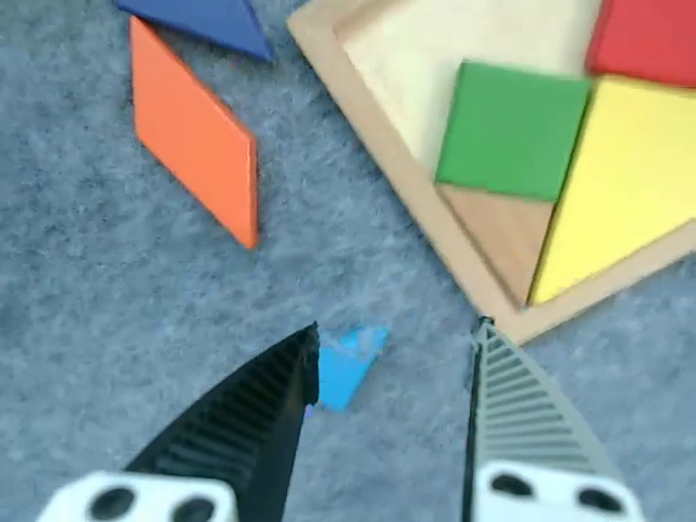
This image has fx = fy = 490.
Tell me the distance from the camera to the orange parallelogram at column 197, row 143. In inches, please.

5.8 inches

Distance of the point at column 467, row 400 from the lens in inches?

6.7 inches

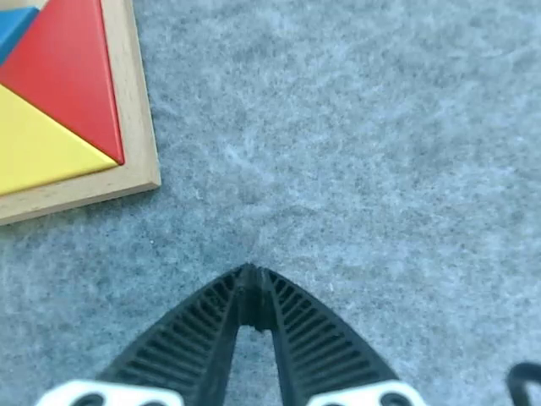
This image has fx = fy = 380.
Tell me the distance from the camera to the grey carpet at column 355, row 152. In inches, please.

5.4 inches

Distance of the point at column 39, row 63 from the lens in inches?

5.8 inches

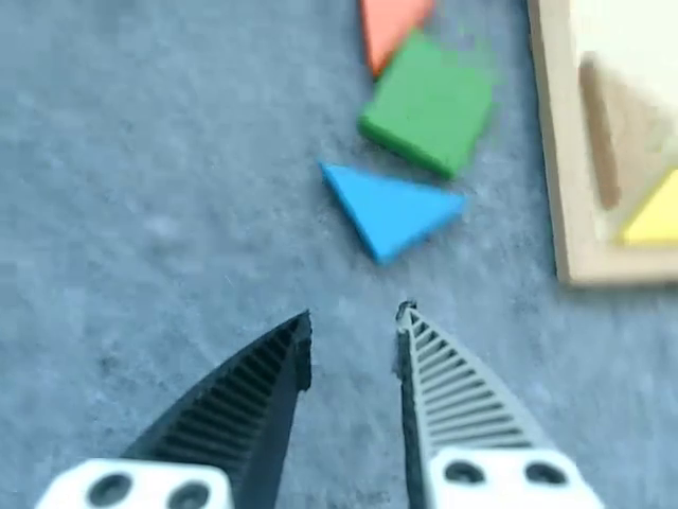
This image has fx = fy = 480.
Tell me the distance from the camera to the blue triangle at column 391, row 209. In inches, please.

5.7 inches

Distance of the green square at column 428, row 104 from the lens in inches?

5.8 inches

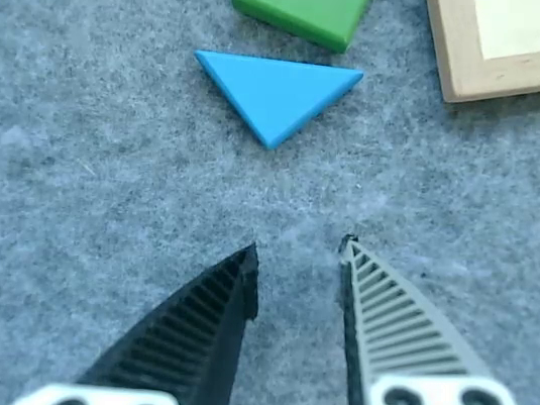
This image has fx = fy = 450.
Tell me the distance from the camera to the blue triangle at column 277, row 95. In inches, please.

4.8 inches

Distance of the point at column 234, row 7 from the lens in inches?

4.9 inches

